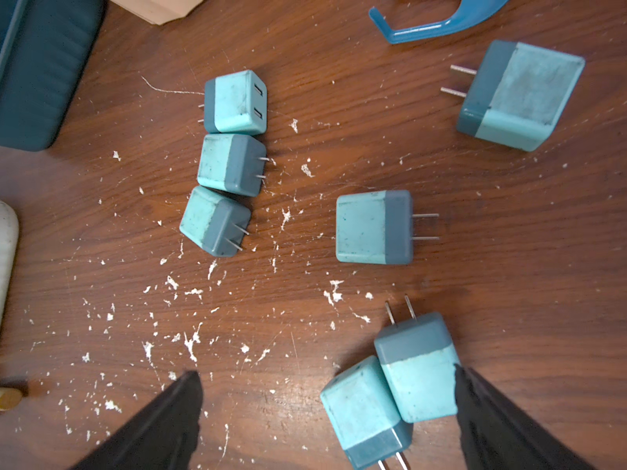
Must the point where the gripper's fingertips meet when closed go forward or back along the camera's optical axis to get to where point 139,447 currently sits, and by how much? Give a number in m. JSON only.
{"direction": "back", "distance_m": 0.023}

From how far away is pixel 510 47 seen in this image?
0.454ft

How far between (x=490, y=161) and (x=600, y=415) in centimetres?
14.0

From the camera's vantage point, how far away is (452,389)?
140 mm

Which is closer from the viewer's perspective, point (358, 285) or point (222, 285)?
point (358, 285)

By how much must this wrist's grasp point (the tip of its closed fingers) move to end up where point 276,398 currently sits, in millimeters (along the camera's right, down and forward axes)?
(-31, 69, 113)

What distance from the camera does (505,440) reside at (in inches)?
2.60

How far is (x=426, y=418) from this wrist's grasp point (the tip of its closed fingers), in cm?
8.9

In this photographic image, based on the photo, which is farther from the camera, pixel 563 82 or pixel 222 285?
pixel 222 285

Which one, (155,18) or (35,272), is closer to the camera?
(155,18)

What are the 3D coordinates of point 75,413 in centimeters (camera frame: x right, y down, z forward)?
(-27.4, 19.1, 30.5)

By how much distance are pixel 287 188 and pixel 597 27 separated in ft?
0.68

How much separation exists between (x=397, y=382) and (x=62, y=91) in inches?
18.54

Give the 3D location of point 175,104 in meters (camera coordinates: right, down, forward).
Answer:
(-0.141, -0.125, 0.273)

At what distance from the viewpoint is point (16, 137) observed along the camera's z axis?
32.4cm

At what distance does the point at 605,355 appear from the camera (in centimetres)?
13.6

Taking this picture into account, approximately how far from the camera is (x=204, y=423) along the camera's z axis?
9.19 inches

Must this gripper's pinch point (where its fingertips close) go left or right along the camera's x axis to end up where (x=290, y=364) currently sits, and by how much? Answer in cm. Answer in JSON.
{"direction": "left", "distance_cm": 2.0}

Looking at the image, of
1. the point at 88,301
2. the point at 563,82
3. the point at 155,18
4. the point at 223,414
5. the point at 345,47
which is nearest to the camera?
the point at 563,82

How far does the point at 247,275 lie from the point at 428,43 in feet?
0.69

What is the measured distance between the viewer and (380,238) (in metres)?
0.16

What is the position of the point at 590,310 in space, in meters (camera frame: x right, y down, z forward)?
(0.149, 0.038, 0.139)

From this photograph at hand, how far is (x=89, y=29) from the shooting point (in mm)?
322

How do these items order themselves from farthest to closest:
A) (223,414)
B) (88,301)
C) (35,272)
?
(35,272), (88,301), (223,414)

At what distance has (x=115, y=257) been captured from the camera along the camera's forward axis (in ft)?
0.97

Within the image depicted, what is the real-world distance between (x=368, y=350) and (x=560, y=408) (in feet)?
0.35

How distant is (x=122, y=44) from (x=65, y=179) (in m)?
0.17
